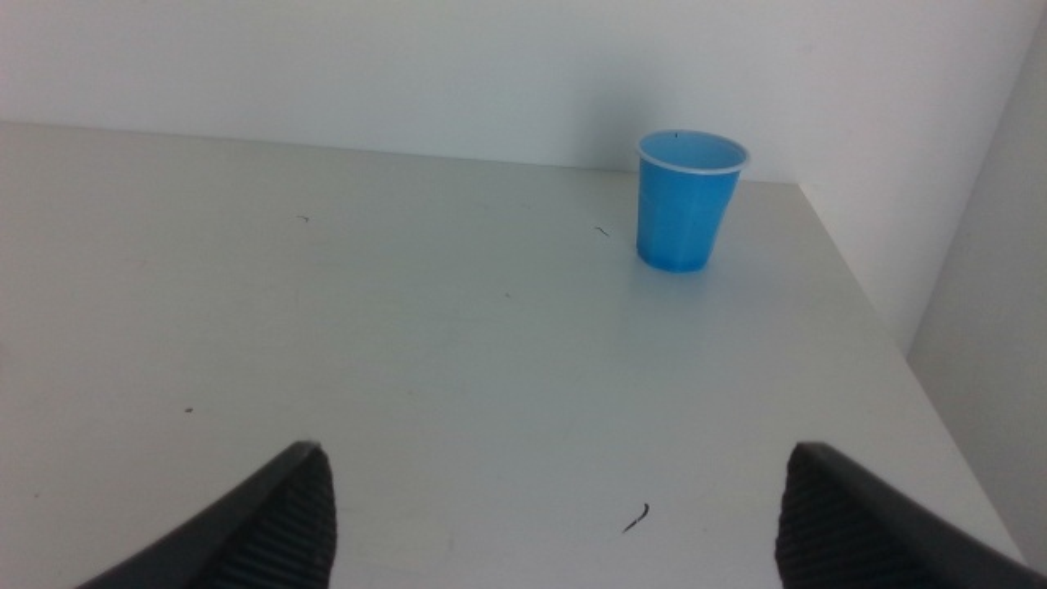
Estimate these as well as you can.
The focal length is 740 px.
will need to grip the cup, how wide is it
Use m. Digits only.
0.055
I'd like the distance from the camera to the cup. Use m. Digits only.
0.452
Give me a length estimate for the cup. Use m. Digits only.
0.093
